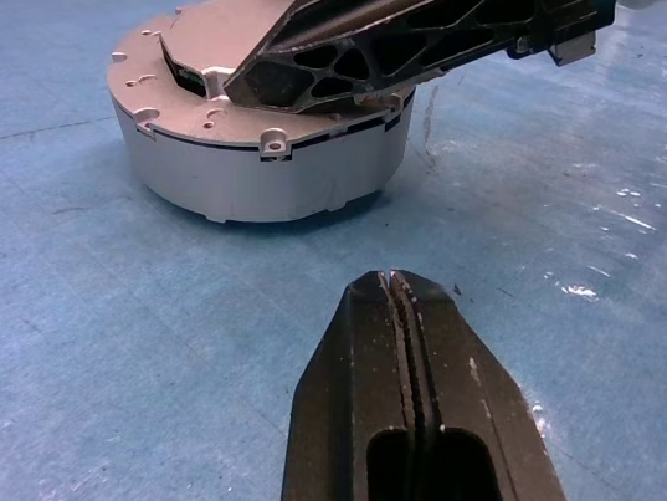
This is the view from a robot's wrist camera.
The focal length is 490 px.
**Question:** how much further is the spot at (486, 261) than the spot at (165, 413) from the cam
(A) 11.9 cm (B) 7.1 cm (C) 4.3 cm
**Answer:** C

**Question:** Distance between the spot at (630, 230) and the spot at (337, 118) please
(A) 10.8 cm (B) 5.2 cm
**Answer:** A

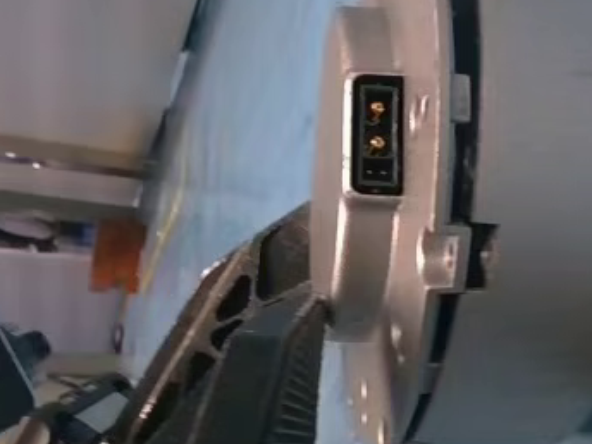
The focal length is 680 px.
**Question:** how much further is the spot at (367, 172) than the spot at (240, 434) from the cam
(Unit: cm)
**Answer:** 2.4 cm

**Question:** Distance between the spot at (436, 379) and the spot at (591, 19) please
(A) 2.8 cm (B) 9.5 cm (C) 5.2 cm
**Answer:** C

